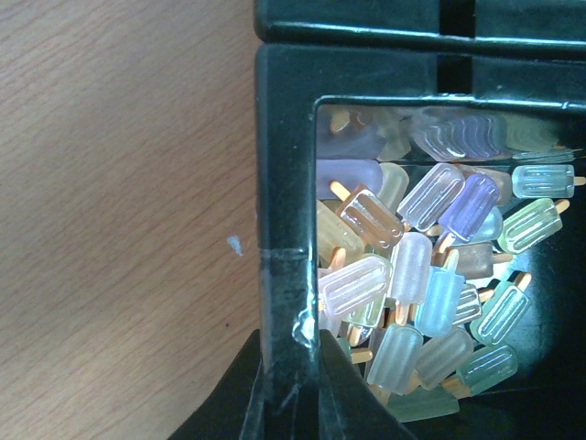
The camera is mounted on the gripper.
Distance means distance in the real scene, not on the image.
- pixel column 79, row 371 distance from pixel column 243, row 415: 10 centimeters
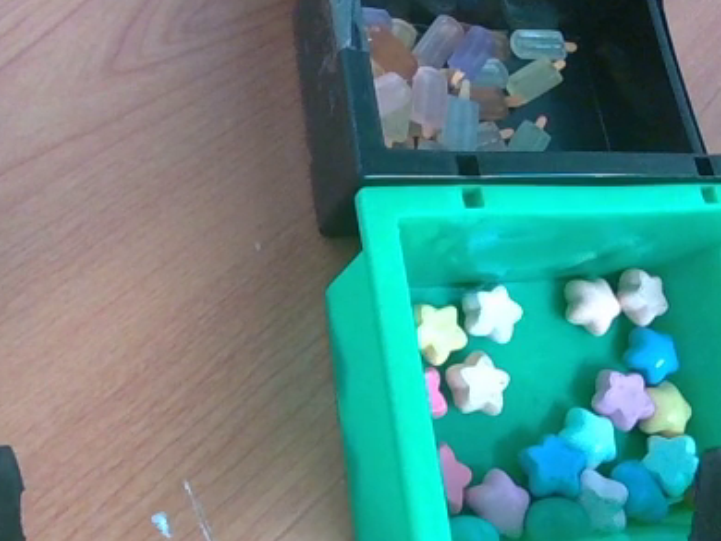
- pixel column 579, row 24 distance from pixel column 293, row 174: 16 centimeters
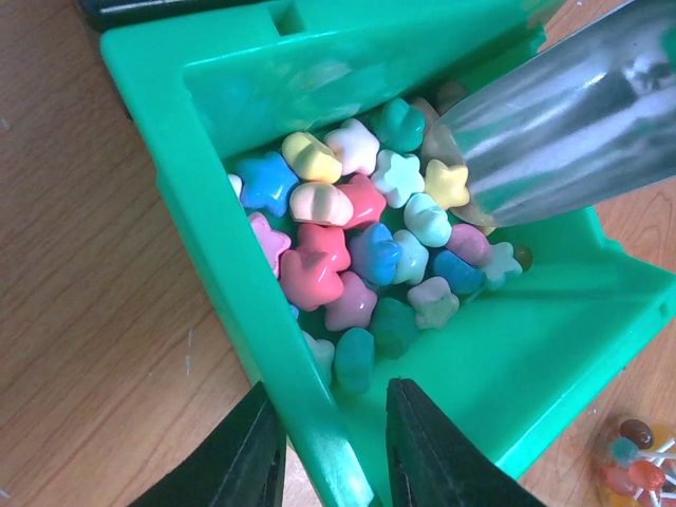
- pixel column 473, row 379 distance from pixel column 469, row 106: 10 centimeters
